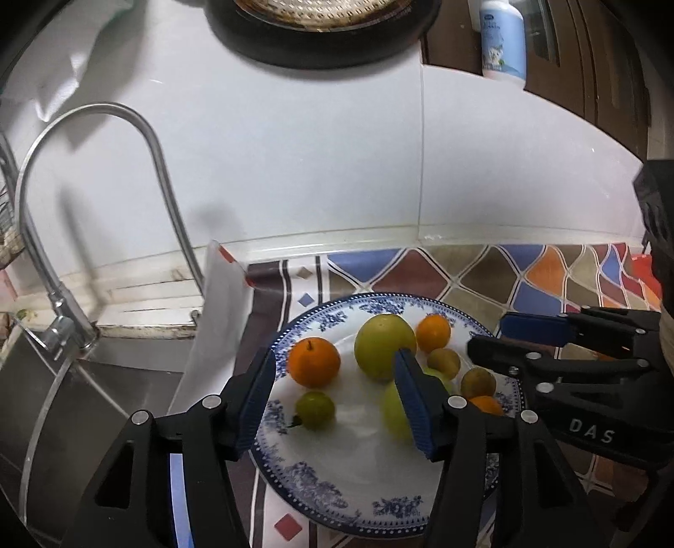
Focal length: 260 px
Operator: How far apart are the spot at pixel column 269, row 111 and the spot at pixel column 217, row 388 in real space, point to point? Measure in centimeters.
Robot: My estimate is 26 centimeters.
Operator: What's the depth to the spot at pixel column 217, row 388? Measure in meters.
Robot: About 0.19 meters.
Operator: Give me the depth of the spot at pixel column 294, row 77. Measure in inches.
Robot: The camera is 7 inches from the spot at pixel column 294, row 77.
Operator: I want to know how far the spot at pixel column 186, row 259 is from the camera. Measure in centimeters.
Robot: It's roughly 19 centimeters from the lens.
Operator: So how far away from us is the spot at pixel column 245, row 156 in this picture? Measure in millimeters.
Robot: Close to 230 millimeters.
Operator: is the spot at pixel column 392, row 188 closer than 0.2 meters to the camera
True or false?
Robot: false
